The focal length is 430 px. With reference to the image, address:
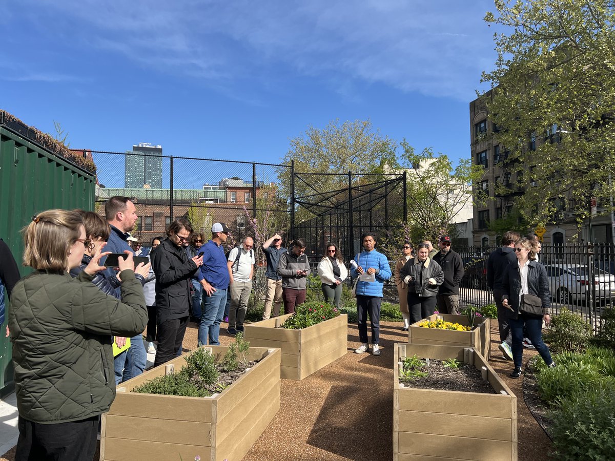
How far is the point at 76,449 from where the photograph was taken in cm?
204

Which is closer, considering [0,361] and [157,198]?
[0,361]

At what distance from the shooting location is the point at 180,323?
456cm

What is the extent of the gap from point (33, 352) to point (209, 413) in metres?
1.28

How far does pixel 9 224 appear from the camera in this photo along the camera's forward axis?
4461 millimetres

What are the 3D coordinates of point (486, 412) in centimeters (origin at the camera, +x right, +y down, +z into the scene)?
(127, 130, 304)

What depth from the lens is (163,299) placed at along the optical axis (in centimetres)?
448

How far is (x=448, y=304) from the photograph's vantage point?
7898 mm

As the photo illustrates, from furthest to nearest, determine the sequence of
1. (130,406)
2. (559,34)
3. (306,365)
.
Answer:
(559,34) > (306,365) > (130,406)

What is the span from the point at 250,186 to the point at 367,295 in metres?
7.94

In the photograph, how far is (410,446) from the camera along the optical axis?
3139 millimetres

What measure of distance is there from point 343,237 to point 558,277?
7246mm

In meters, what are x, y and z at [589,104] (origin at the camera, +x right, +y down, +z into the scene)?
(10.08, -4.50, 15.30)

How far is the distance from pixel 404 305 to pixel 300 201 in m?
6.47

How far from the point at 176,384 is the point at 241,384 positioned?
51 centimetres

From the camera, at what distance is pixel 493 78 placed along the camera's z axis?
18.3m

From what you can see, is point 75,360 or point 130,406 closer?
point 75,360

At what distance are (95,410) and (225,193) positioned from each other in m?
12.7

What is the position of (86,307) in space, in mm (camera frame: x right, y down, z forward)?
(-1016, 355, 1969)

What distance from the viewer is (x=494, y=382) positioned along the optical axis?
11.9ft

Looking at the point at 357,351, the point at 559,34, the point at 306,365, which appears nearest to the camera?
the point at 306,365

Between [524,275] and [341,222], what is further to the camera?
[341,222]

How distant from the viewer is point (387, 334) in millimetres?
8477
